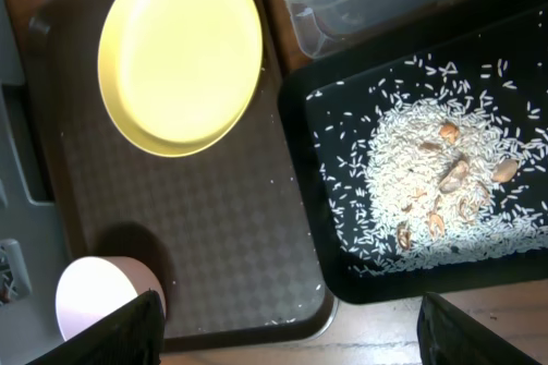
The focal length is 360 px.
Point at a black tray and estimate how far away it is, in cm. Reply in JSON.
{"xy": [484, 20], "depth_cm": 25.4}
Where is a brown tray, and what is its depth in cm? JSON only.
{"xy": [198, 213], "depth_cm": 35.4}
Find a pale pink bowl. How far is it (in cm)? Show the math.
Location: (101, 281)
Opposite edges: (56, 303), (156, 278)
Size in pixels = √((156 − 56)² + (303 − 278)²) = 103 px
True size ≈ 11.2 cm
Depth = focal length × true size ÷ size in pixels = 360 × 11.2 ÷ 103 = 39.1 cm
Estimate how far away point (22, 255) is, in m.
0.374
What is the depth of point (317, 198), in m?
0.309
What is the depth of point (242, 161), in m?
0.333
